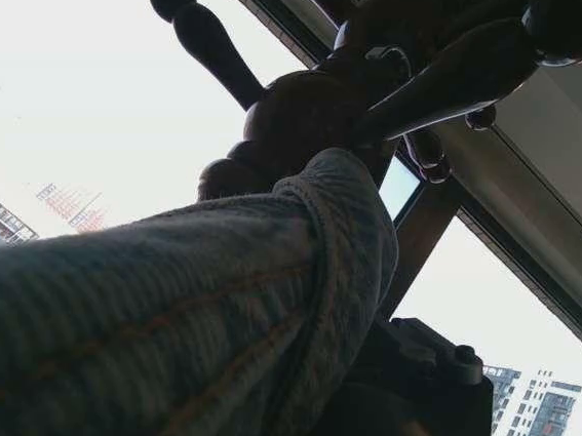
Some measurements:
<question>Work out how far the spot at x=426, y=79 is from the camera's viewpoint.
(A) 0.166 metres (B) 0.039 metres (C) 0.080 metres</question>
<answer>A</answer>
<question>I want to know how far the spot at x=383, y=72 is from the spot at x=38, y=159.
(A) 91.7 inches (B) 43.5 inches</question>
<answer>B</answer>
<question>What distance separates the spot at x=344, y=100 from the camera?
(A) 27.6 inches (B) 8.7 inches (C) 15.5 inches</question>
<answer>B</answer>
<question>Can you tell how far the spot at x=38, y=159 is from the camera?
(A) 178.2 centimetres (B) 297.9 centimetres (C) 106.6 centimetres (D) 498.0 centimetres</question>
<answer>C</answer>
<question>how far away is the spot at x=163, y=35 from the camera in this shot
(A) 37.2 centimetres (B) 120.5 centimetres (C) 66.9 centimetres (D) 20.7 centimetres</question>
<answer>B</answer>
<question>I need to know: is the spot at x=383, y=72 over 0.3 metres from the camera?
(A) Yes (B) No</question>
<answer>B</answer>
